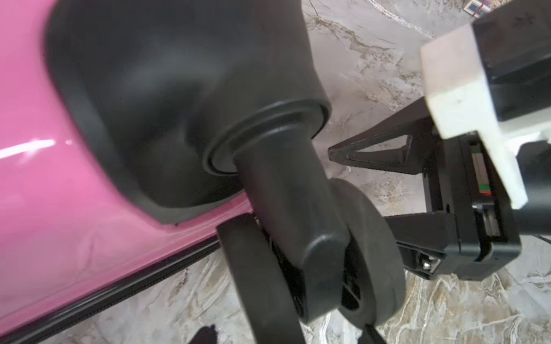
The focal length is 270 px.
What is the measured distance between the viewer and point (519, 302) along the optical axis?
29.9 cm

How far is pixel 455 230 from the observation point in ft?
0.452

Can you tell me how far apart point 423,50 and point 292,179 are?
0.081 m

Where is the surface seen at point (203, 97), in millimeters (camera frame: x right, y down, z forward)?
(-20, -20, 80)

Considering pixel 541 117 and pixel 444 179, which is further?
pixel 444 179

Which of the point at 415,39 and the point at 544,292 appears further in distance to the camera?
the point at 415,39

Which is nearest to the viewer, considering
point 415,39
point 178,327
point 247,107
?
point 247,107

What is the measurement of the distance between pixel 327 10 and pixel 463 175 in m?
0.316

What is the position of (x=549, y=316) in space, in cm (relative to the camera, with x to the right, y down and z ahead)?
(32.3, 15.9, 30.0)

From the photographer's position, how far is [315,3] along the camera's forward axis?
38.4cm

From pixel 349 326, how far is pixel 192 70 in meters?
0.269

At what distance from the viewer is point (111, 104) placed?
0.251 ft

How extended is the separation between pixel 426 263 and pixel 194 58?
15.6cm

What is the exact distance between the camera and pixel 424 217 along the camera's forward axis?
0.149m

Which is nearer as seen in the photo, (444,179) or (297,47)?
(297,47)

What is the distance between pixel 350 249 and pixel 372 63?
343 millimetres

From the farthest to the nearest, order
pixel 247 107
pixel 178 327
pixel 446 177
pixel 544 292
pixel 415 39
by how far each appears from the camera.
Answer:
pixel 415 39, pixel 544 292, pixel 178 327, pixel 446 177, pixel 247 107

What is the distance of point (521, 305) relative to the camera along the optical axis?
0.298 m

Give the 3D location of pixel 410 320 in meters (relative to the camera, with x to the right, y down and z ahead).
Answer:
(0.141, 0.145, 0.275)

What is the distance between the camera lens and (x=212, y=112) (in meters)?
0.079

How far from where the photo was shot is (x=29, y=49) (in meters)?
0.076

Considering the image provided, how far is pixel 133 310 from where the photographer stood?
24.1 centimetres

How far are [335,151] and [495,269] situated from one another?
12.0cm
